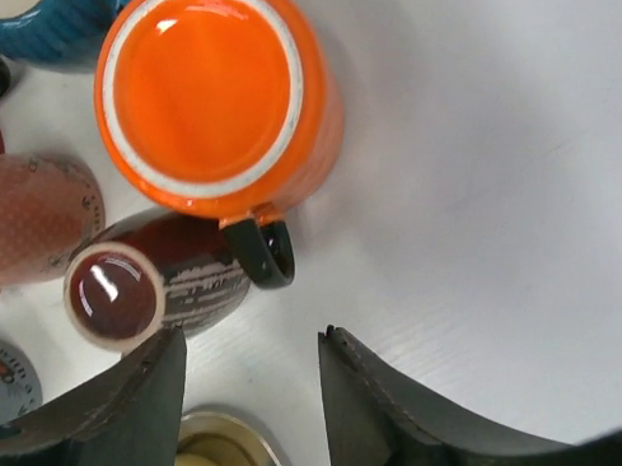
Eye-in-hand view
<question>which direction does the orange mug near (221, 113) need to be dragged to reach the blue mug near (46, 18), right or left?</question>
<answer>Left.</answer>
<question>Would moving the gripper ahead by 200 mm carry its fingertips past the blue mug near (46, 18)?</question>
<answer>Yes.</answer>
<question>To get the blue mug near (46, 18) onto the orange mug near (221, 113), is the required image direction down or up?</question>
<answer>Down.</answer>
